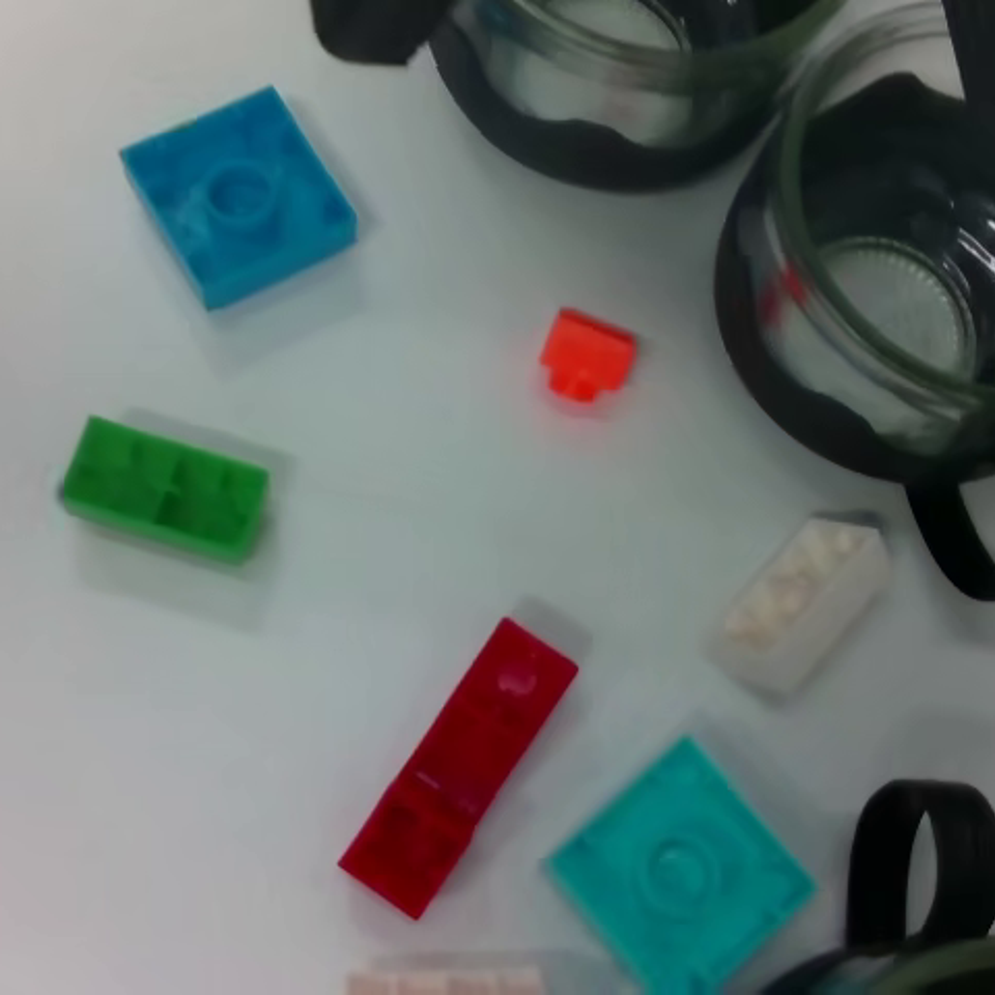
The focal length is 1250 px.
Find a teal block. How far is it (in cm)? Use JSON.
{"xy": [680, 863], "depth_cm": 20.1}
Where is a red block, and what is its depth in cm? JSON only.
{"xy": [463, 765], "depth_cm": 20.3}
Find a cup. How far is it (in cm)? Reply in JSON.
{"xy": [950, 272], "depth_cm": 24.6}
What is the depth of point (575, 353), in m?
0.23
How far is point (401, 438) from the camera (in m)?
0.23
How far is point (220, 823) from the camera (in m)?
0.20
